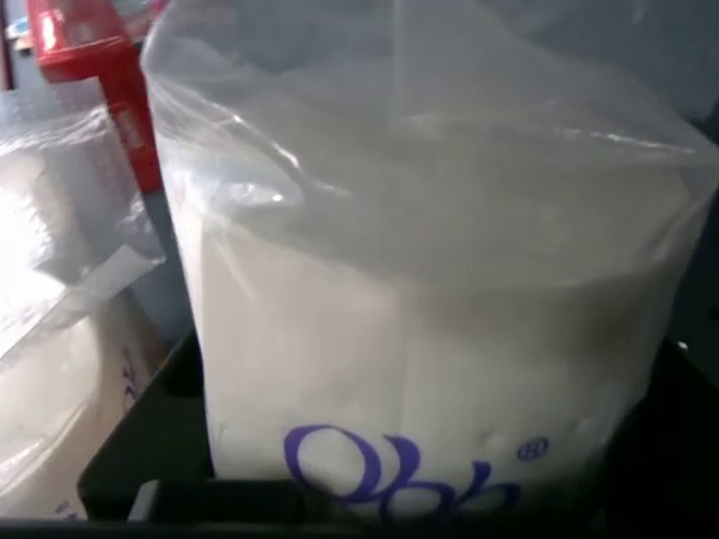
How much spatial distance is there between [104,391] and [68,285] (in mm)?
39

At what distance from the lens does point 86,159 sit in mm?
197

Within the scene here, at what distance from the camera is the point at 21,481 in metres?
0.121

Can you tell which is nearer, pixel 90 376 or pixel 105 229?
pixel 90 376

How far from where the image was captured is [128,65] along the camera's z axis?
35.1cm

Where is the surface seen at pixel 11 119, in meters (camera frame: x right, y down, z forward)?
(-0.139, -0.060, 0.200)

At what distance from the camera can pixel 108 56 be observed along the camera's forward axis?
34.2cm

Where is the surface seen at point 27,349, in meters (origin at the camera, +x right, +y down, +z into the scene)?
(-0.091, 0.022, 0.137)

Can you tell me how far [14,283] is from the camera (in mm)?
155

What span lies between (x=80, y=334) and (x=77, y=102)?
0.117m

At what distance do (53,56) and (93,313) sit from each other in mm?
263

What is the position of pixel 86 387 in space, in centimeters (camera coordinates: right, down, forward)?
(-7.3, 3.1, 13.4)

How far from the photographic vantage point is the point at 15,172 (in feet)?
0.625

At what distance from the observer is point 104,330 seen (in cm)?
15.1

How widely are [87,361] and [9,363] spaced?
1.8cm

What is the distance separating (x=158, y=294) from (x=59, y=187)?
199 millimetres

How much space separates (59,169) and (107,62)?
0.193 meters

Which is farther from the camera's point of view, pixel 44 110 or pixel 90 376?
pixel 44 110

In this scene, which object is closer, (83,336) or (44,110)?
(83,336)

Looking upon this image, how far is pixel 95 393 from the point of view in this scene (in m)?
0.136

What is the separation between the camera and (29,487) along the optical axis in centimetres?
12.3
